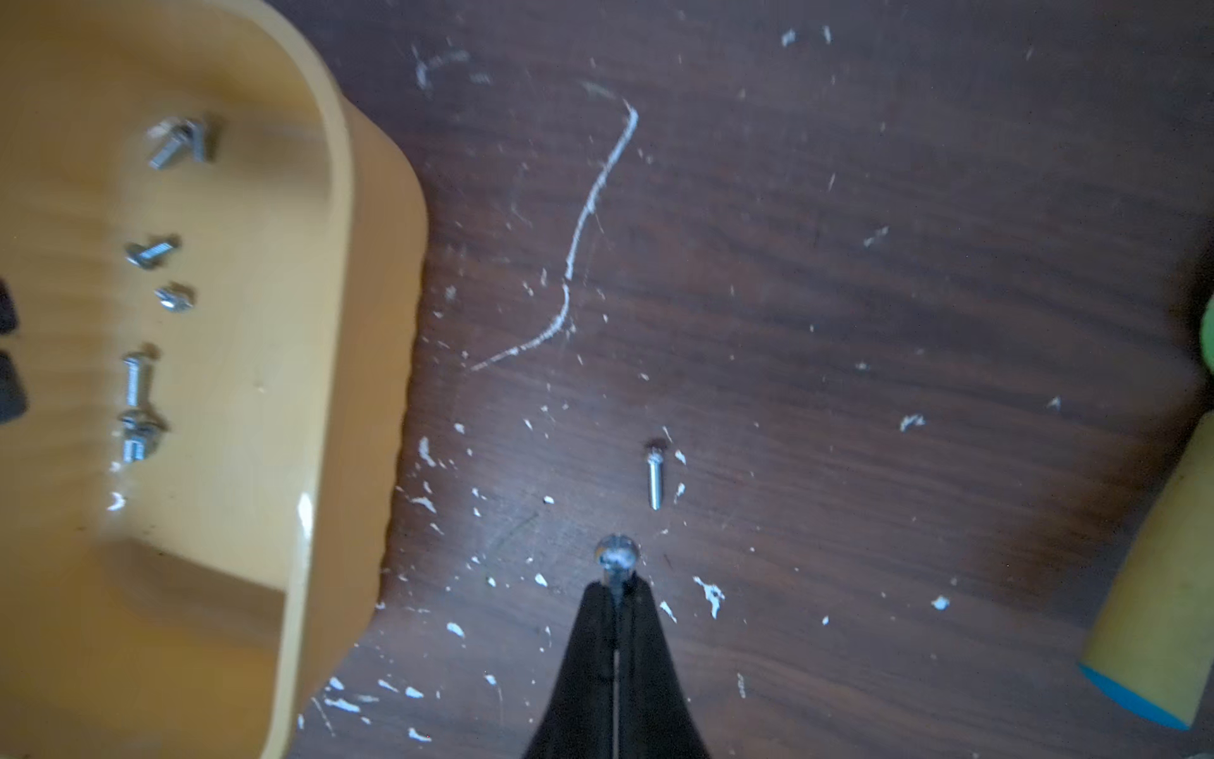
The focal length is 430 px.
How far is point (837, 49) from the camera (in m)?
0.163
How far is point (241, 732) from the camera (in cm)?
16.4
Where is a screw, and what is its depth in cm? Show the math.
Position in the image: (655, 451)
Edge pixels: (655, 445), (655, 510)
Apparent size = 510 - 445 = 65 px
True size ~ 2.6 cm
Distance from the camera = focal length * true size / apparent size = 430 * 2.6 / 65 = 17.2 cm
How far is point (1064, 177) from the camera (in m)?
0.160
